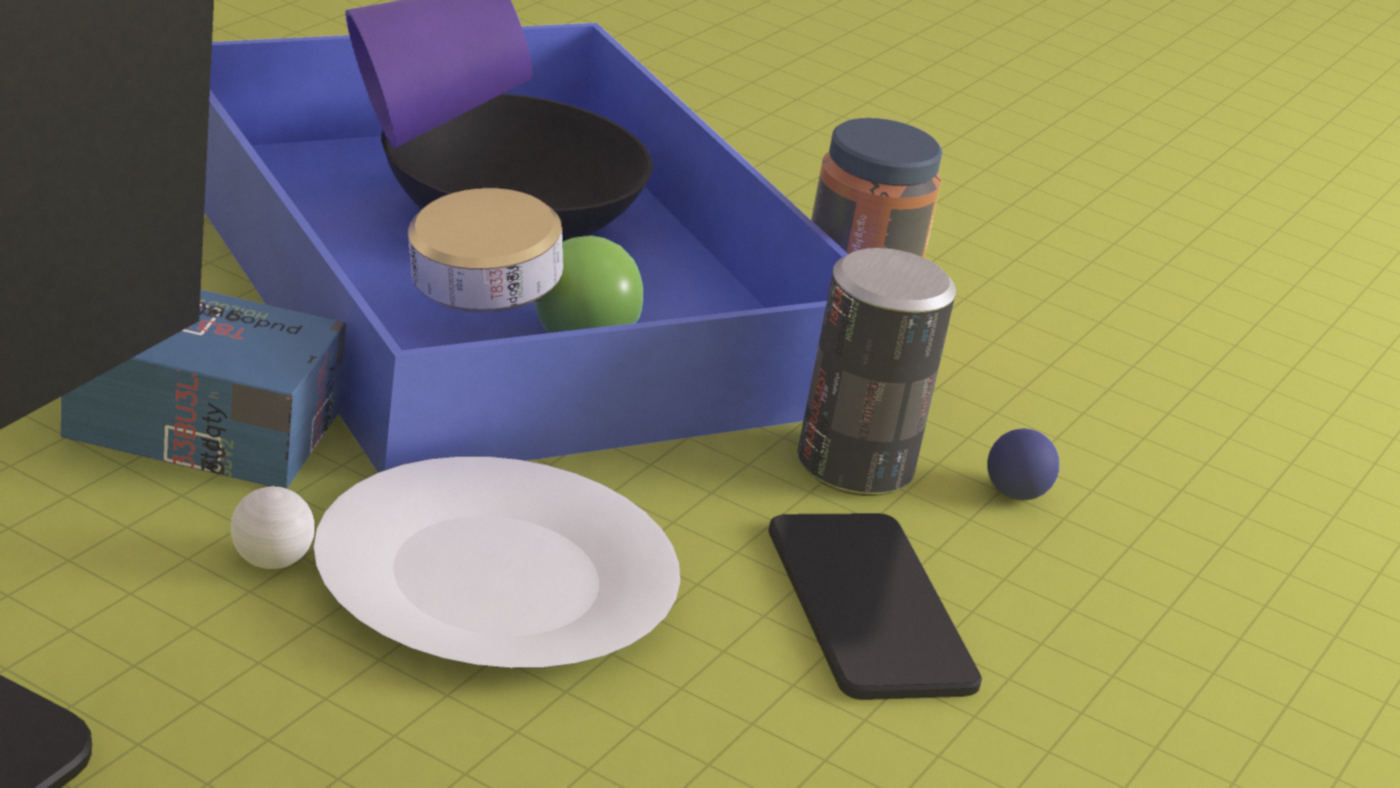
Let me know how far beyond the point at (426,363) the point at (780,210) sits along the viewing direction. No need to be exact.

0.2 meters

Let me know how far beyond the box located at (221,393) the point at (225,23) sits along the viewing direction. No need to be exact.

0.5 meters

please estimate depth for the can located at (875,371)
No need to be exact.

1.2 meters

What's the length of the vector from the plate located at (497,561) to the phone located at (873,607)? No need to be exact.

0.2 meters

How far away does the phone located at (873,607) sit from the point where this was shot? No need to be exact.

1.2 meters

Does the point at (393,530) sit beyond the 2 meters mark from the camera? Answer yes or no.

No

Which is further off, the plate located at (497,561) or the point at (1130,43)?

The point at (1130,43)

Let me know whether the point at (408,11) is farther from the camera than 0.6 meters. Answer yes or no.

Yes

